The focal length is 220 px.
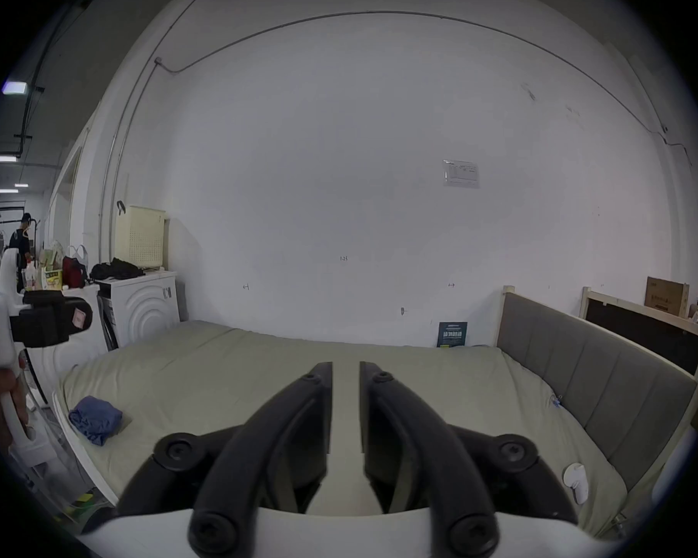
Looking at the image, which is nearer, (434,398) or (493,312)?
(434,398)

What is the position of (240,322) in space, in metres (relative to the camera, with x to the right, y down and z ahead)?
(-0.734, 0.296, 1.346)

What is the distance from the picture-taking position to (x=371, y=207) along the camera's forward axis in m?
1.145

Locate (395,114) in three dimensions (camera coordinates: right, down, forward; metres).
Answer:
(0.286, -0.986, 1.047)

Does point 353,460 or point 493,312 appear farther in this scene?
point 493,312

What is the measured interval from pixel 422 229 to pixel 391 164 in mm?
406

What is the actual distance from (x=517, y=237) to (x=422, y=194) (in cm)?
63.6

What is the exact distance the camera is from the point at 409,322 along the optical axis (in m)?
1.189

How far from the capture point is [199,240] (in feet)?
4.370

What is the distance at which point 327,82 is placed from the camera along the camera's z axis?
106.5 cm

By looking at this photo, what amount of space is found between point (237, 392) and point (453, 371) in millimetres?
865

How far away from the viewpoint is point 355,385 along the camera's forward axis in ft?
2.533

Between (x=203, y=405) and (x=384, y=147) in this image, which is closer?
(x=203, y=405)

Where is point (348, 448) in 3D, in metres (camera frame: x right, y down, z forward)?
(0.001, 0.446, 0.463)

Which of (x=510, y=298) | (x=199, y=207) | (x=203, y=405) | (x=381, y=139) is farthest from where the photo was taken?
(x=199, y=207)

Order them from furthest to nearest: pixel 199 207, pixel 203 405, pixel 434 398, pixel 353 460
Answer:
pixel 199 207 > pixel 434 398 > pixel 203 405 > pixel 353 460

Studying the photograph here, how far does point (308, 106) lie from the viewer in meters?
1.107

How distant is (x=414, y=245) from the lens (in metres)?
1.137

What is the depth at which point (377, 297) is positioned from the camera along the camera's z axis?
1.198 meters

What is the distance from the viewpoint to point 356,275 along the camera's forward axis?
1200mm

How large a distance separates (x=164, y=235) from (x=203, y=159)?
72.5cm

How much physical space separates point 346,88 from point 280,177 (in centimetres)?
74.7

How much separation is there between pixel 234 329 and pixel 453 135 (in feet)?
5.856
